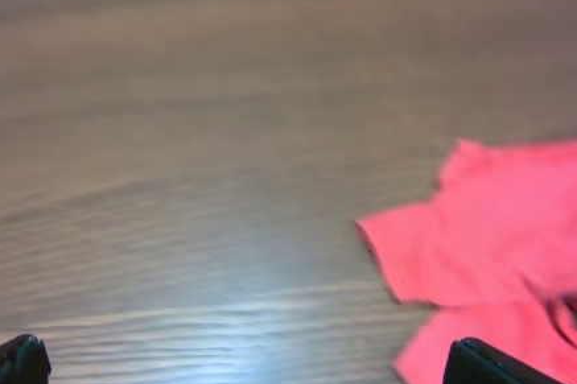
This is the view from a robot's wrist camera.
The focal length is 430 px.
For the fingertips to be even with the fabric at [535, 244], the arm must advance 9 inches.
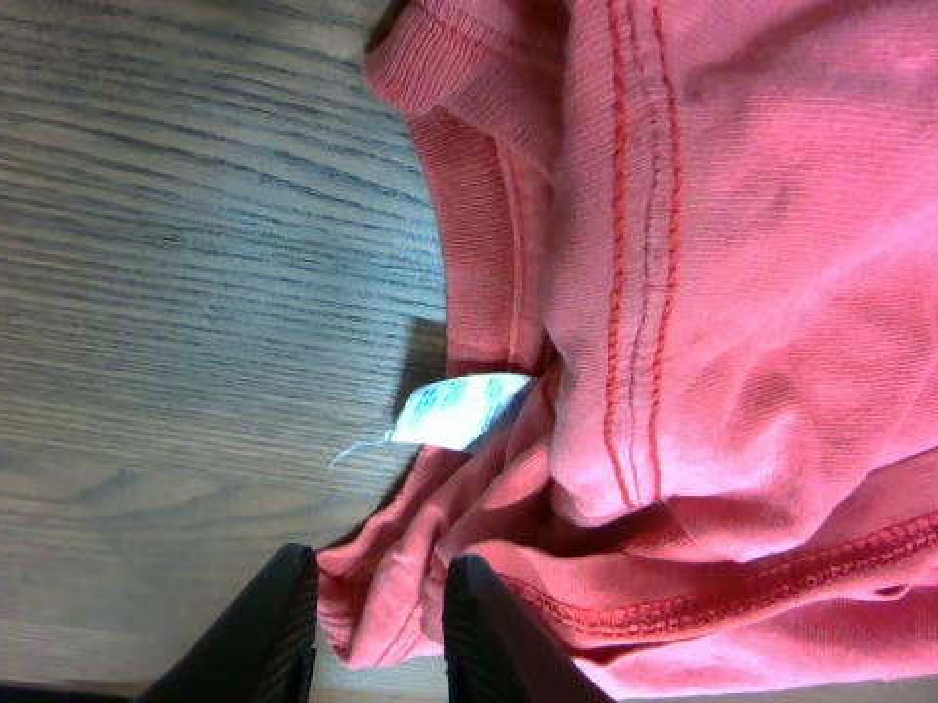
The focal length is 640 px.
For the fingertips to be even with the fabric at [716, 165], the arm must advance 1 inch.
